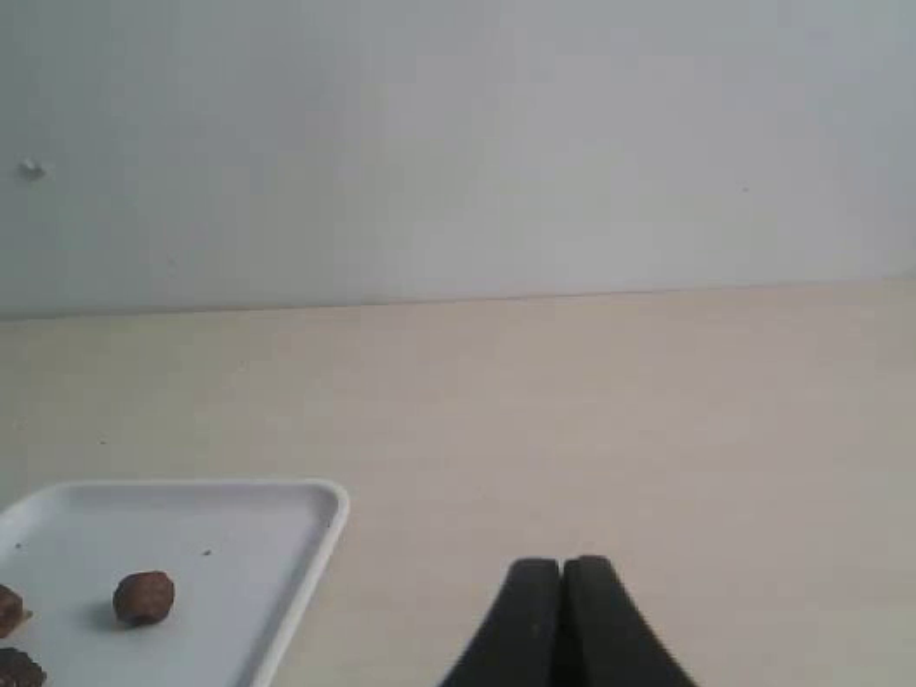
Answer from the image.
<question>how far to strafe and how far to raise or lower to aim at the white tray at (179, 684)
Give it in mm.</question>
<answer>Left by 157 mm, then down by 174 mm</answer>
